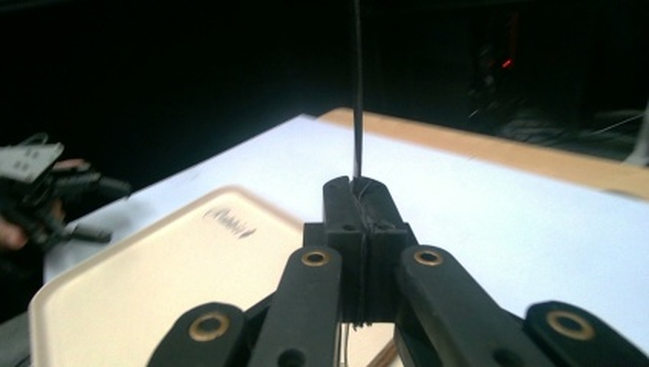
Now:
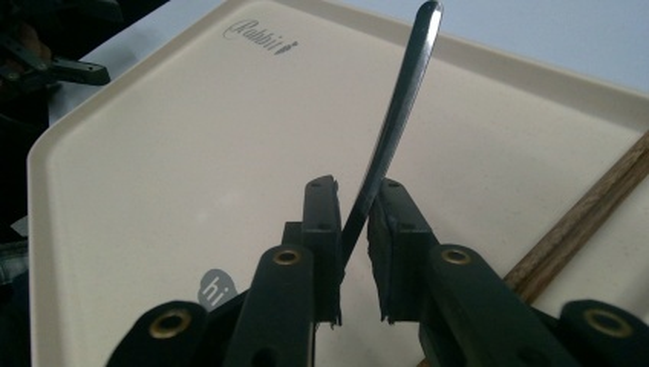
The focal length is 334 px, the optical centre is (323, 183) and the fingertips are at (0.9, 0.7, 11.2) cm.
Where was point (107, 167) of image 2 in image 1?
[104, 313]
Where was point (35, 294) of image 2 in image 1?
out of view
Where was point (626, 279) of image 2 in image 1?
out of view
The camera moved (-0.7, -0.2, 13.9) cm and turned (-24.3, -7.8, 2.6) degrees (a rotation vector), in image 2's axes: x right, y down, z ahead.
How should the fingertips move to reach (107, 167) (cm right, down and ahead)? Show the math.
Same point in image 1: (104, 313)
Lens distortion: small
Without the rotation = (104, 313) rotated by (24.3, 7.8, -2.6) degrees = (179, 169)
Shift in x = 179 - 107 = 72 px
Pixels from centre = 179 - 323 = -144 px
Depth = (focal length · move right - pixels from centre · move ahead) / shift = (334 · (-0.7) - (-144) · 13.9) / 72 = (-233.8 - (-2001.6)) / 72 = 1767.8 / 72 = 24.6 cm
Right of the camera ≈ -16.1 cm
Down from the camera ≈ -1.2 cm
Offset = (right, down, depth) - fingertips = (-16.1, -1.2, 24.6) - (0.9, 0.7, 11.2) = (-17.0, -1.9, 13.4) cm
Is that point where the fingertips would close? no
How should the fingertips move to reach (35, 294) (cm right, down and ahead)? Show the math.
Same point in image 1: out of view, so can't triangulate
Depth ≈ 17.8 cm
Right of the camera ≈ -15.5 cm
Down from the camera ≈ 6.0 cm
Offset = (right, down, depth) - fingertips = (-15.5, 6.0, 17.8) - (0.9, 0.7, 11.2) = (-16.4, 5.3, 6.6) cm
Is that point where the fingertips would close? no
